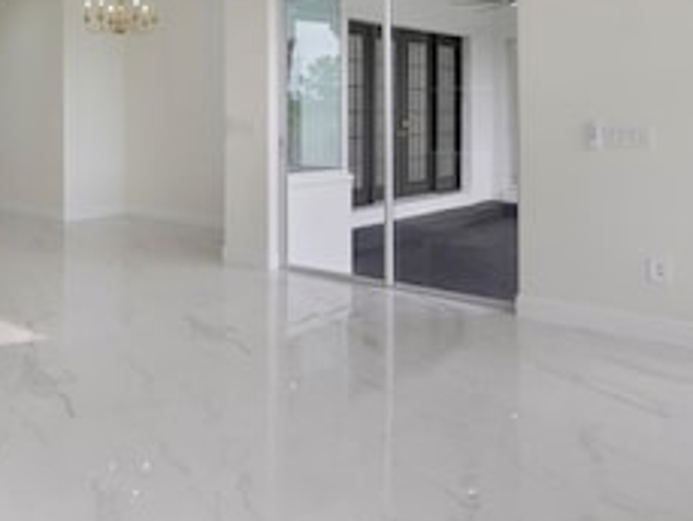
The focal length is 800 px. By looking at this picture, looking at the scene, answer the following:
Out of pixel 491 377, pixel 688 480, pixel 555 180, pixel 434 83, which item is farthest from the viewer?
pixel 434 83

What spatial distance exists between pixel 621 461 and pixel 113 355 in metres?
2.25

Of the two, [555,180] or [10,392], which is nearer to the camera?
[10,392]

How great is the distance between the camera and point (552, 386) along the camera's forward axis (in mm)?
4330

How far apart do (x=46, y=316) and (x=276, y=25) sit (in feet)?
9.82

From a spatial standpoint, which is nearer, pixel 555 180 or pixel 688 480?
pixel 688 480

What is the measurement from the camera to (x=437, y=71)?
6.59m

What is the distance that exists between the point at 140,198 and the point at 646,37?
6.04 m

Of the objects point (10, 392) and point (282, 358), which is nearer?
point (10, 392)

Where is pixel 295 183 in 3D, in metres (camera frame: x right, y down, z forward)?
(-0.45, -0.63, 6.65)

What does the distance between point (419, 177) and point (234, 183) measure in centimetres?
145

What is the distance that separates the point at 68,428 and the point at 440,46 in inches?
172

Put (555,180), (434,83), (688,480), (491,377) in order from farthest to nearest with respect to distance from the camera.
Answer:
(434,83) > (555,180) > (491,377) > (688,480)

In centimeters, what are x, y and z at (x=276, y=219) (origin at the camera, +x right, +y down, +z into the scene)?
(-60, -34, 663)

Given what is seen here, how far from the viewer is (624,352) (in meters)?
4.96

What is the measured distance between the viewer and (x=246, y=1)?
635 centimetres

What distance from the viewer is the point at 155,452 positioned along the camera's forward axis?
309 centimetres

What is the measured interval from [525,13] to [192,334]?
9.25ft

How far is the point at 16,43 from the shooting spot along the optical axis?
29.7 ft

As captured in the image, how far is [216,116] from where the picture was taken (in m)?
8.73

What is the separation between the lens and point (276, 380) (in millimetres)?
4060

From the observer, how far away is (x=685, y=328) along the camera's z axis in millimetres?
5102

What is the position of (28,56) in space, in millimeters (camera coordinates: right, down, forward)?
(-3804, -2435, 8937)
